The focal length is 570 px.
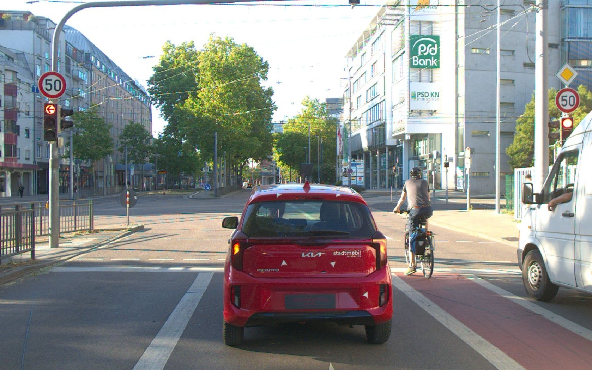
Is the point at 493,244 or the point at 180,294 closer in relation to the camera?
the point at 180,294

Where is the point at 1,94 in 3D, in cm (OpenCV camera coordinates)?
(-3411, -1002, 6729)

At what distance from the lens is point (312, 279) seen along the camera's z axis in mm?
5055

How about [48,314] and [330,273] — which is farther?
[48,314]

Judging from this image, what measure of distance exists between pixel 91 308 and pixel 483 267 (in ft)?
23.2

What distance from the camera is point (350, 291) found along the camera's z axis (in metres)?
5.12

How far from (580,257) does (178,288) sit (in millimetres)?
5390

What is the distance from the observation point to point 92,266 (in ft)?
34.3

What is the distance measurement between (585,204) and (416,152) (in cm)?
6611

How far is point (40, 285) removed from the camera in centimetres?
854

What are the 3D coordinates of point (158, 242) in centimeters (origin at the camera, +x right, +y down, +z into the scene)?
(-348, 138, 1458)

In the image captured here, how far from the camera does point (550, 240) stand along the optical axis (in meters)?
7.45

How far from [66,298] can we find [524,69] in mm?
64019

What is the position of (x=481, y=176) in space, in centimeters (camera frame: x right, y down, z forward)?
(2029, -87, 6176)

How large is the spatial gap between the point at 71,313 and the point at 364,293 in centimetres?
367

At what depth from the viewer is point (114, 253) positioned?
12286mm

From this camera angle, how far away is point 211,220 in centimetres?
2354

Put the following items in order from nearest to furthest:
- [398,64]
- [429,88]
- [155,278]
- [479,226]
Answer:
[155,278] → [479,226] → [429,88] → [398,64]

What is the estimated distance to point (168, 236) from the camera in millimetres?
15899

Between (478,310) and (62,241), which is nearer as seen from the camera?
(478,310)

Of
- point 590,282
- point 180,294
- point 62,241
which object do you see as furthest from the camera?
point 62,241

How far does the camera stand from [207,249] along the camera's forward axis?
42.7ft

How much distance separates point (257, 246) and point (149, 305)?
2.77 meters
